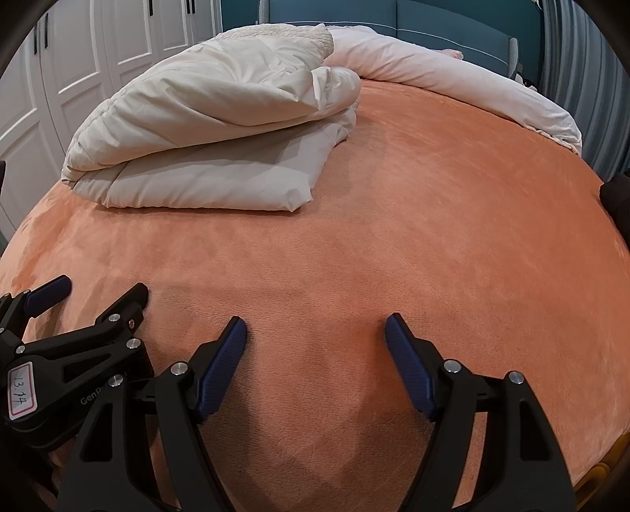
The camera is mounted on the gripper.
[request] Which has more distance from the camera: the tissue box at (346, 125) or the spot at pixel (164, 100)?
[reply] The camera can't see the tissue box from here.
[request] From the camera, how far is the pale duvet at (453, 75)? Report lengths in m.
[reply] Approximately 0.554 m
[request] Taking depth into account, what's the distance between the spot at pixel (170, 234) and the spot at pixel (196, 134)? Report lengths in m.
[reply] Approximately 0.076 m
